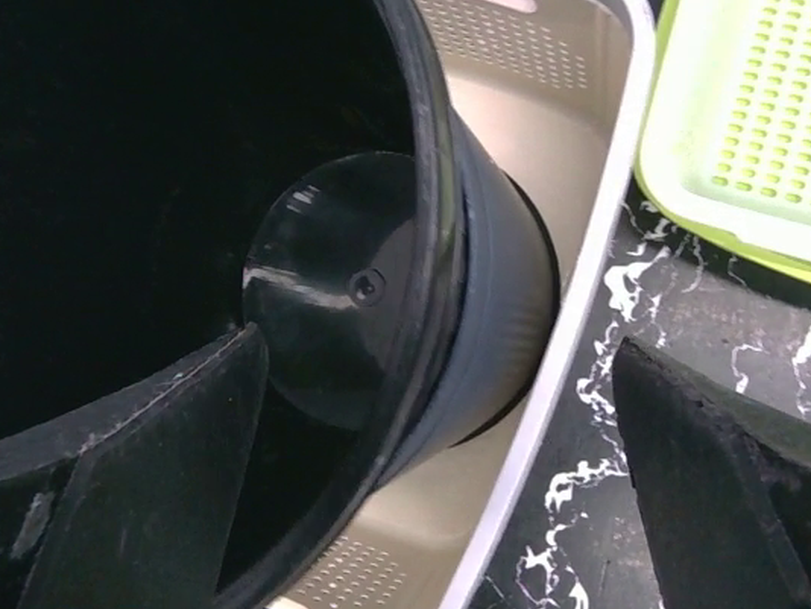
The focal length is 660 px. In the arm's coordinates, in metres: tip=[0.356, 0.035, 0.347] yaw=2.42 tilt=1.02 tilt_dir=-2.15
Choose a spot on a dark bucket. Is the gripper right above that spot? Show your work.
Dark bucket: at (43, 146)
Where the gripper would land: (436, 341)
Error right in the image ~ -0.199 m
Error up in the image ~ 0.084 m
Image right, in the arm's axes = (cos(yaw), sin(yaw)) = (cos(2.42), sin(2.42)) = (-0.751, 0.661)
Image up, in the arm's axes = (-sin(yaw), cos(yaw)) = (-0.661, -0.751)
Move = error right * image right + error up * image up = -0.199 * (-0.751, 0.661) + 0.084 * (-0.661, -0.751) = (0.094, -0.195) m
Target = tip + move = (0.356, 0.035) + (0.094, -0.195) = (0.450, -0.160) m
Distance to move = sqrt(0.094**2 + (-0.195)**2) = 0.216 m
Lined up (within 0.02 m)? 0.216 >= 0.02, so no
